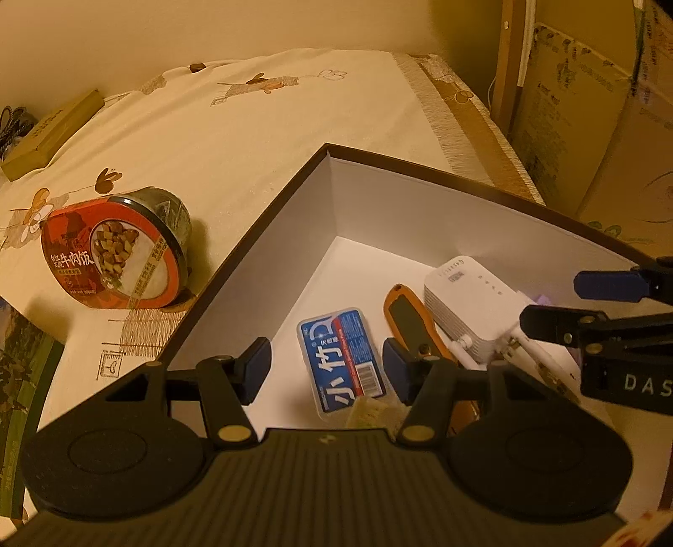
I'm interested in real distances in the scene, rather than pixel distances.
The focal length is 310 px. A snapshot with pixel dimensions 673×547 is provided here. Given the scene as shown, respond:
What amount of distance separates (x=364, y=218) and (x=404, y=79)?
1.559 ft

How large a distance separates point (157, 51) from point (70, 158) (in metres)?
0.436

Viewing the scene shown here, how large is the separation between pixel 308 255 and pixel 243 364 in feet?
0.630

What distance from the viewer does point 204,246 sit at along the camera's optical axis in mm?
356

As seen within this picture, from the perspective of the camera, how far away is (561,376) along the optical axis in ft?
0.631

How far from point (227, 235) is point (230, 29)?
28.70 inches

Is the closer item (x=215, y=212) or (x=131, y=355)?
(x=131, y=355)

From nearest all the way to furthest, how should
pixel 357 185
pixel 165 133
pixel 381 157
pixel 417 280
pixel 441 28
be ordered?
pixel 381 157, pixel 357 185, pixel 417 280, pixel 165 133, pixel 441 28

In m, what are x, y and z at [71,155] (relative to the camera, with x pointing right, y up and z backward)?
(-0.672, 0.297, -0.584)

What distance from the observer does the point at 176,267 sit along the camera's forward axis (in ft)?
0.894

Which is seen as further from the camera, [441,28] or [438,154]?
[441,28]

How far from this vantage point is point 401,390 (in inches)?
4.43

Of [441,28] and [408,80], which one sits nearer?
[408,80]

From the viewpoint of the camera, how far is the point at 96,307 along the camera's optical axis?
31.3 cm

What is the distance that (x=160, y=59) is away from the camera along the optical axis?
728mm

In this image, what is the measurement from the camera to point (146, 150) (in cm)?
51.7

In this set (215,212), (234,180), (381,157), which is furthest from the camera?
(234,180)

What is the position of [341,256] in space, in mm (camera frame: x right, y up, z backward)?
(15, 12, -327)

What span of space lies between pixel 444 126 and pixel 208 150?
39.9 cm

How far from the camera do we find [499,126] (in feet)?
1.556

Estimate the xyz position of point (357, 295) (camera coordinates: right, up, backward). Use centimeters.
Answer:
(3.0, -2.7, -30.0)

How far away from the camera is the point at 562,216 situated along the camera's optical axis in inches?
7.33

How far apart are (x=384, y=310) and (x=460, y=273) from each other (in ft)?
0.247
